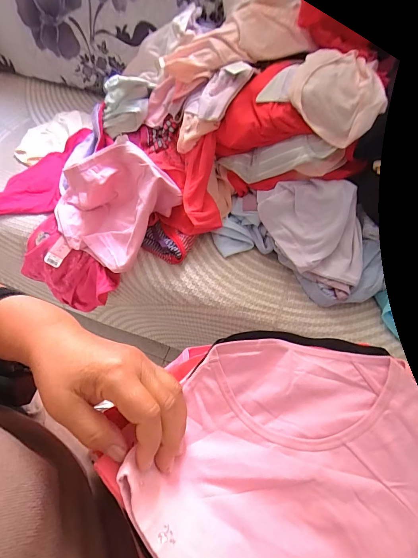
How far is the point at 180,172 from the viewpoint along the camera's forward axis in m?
0.62

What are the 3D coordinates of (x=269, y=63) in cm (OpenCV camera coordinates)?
(11.5, -40.4, 60.2)

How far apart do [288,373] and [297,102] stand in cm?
42.1

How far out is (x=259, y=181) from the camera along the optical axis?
56.7 centimetres

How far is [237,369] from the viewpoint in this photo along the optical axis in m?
0.30

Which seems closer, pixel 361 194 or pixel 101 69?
pixel 361 194

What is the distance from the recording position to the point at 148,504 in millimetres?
224

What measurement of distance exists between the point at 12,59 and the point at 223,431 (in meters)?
1.12

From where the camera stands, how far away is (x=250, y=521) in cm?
23.9

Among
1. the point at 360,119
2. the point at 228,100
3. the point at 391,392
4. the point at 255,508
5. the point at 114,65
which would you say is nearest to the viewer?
the point at 255,508

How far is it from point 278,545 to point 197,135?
557mm

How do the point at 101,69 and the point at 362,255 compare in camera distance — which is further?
the point at 101,69

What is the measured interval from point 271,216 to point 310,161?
0.343 feet

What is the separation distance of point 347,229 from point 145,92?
19.62 inches

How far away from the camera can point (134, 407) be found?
224 millimetres

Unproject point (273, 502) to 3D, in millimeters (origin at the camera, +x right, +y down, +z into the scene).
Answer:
(50, 174, 250)

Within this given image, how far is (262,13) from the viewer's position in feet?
1.97

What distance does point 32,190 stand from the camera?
2.172 ft

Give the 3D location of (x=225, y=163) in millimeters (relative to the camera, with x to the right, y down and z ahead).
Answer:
(32, -216, 600)

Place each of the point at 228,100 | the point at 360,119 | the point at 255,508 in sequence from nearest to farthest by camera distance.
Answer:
the point at 255,508 < the point at 360,119 < the point at 228,100

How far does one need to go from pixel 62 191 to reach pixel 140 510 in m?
0.62

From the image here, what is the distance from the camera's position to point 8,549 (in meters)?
0.18

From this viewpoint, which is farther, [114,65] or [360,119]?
[114,65]
